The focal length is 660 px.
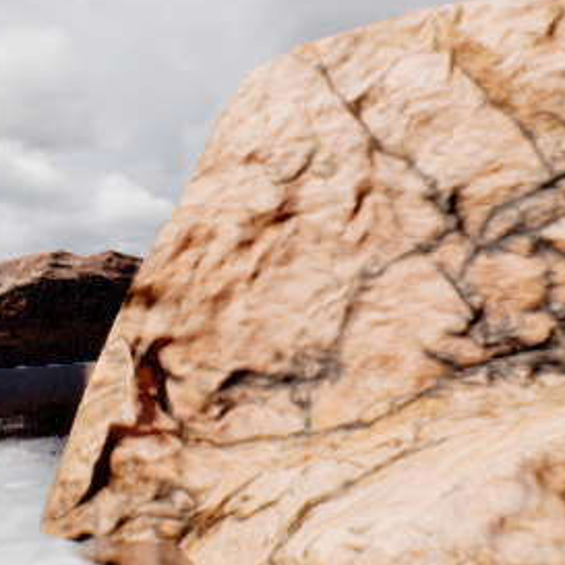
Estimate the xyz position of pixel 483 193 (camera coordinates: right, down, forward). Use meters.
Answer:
(9.91, -4.77, 37.18)

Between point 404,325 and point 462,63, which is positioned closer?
point 404,325

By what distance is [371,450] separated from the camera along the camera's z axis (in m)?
29.3

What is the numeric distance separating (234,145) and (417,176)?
12.6 m

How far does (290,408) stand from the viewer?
37.4 meters

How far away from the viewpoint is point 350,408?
35671 millimetres

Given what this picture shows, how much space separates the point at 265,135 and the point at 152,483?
24.1 m

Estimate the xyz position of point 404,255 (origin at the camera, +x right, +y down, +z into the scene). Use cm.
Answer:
(615, -159, 3801)

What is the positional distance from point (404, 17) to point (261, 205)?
15.9 metres

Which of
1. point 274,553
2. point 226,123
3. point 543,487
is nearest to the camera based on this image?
point 543,487

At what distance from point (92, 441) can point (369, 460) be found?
1404 cm

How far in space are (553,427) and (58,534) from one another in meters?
21.4

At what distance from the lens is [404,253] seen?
38.1 meters

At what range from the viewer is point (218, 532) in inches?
1097

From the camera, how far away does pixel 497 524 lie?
16555mm

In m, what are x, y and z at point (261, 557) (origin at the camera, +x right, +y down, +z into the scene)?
(-0.97, 9.55, 24.28)

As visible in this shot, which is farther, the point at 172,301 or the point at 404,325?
the point at 172,301

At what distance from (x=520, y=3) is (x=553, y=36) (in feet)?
9.78

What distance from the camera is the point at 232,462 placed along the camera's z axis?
3436 cm

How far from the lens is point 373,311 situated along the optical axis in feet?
121

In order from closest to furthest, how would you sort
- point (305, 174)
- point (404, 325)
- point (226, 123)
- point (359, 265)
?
1. point (404, 325)
2. point (359, 265)
3. point (305, 174)
4. point (226, 123)

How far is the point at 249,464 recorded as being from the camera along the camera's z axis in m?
34.5
